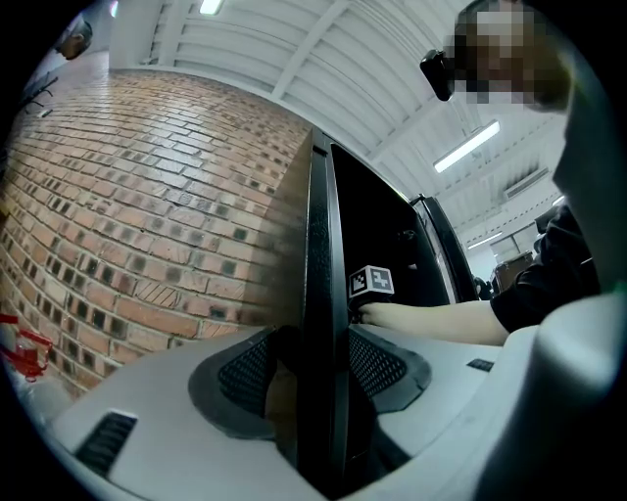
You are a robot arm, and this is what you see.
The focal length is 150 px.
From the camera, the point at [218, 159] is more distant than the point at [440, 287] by 21.2 centimetres.
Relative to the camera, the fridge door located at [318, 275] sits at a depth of 10.6 centimetres.
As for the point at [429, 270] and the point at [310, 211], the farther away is the point at [429, 270].
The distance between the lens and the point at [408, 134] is 139.1 centimetres.
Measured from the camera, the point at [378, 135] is 152.9 centimetres away.
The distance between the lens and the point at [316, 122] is 142.7 centimetres.
